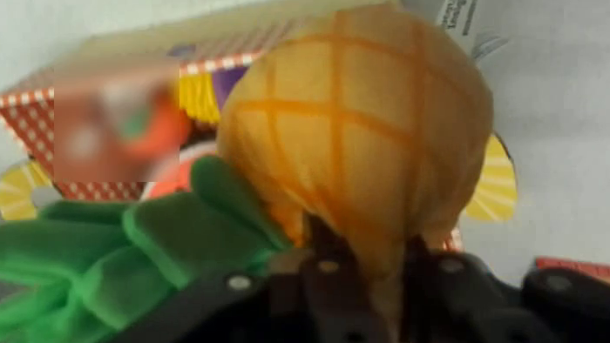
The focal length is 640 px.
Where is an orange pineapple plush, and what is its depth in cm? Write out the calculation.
Position in the image: (355, 132)
Opposite edges: (288, 235), (451, 40)
Apparent span = √((451 − 288)² + (235 − 40)²) = 254 px
True span ≈ 6.4 cm
Distance = focal length × true span ÷ apparent span = 640 × 6.4 ÷ 254 = 16.1 cm
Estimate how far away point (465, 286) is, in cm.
12.0
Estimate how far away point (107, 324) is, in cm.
15.8
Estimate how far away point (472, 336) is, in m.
0.099
